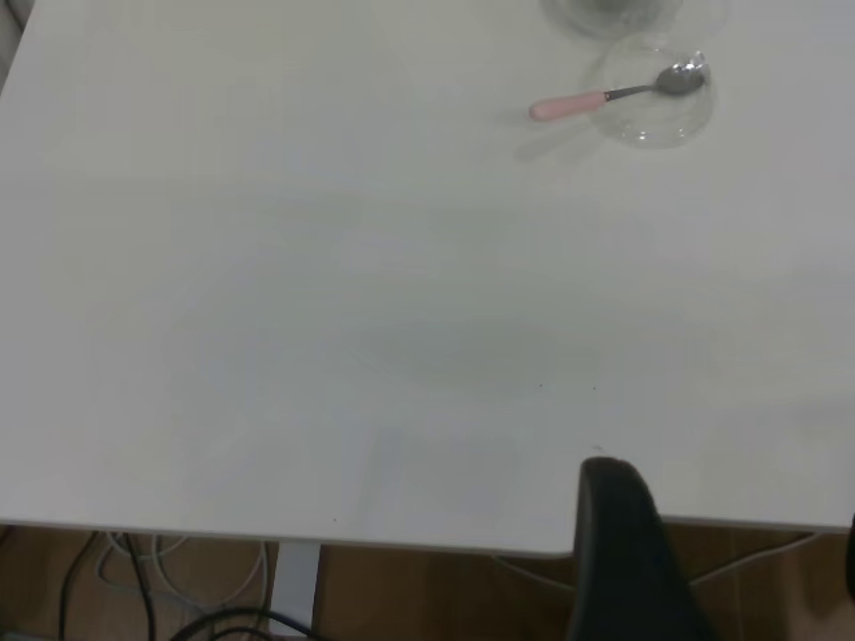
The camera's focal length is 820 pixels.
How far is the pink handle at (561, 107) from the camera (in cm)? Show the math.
True size ~ 5.4 cm
Endpoints: (529, 113), (605, 100)
Apparent size = sqrt((605 - 529)**2 + (113 - 100)**2) = 77 px
Depth = focal length * true size / apparent size = 820 * 5.4 / 77 = 57.5 cm
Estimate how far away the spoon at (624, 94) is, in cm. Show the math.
True size ~ 12.6 cm
Endpoints: (538, 120), (707, 70)
Apparent size = sqrt((707 - 538)**2 + (120 - 70)**2) = 176 px
Depth = focal length * true size / apparent size = 820 * 12.6 / 176 = 58.7 cm
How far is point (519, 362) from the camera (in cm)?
49.1
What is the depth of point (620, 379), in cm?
48.7
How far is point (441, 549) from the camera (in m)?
0.449
